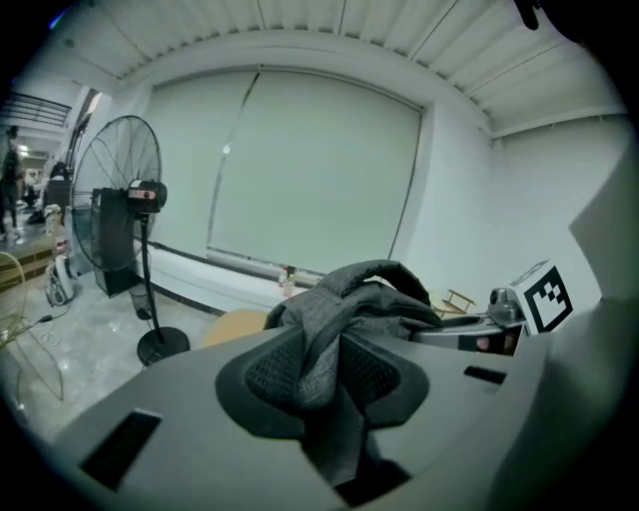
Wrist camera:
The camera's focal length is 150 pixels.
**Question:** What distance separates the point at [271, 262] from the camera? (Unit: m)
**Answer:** 1.54 meters

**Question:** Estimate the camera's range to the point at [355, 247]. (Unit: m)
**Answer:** 1.55 meters

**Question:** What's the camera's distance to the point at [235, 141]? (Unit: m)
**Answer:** 1.25 meters

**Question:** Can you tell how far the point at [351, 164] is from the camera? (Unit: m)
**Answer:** 1.38 meters

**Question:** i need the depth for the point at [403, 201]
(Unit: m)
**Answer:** 1.48 meters

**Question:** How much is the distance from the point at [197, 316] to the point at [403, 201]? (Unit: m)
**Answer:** 2.69 meters

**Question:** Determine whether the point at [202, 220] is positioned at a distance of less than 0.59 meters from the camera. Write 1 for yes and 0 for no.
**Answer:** 0

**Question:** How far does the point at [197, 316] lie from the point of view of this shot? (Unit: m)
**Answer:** 1.39 meters

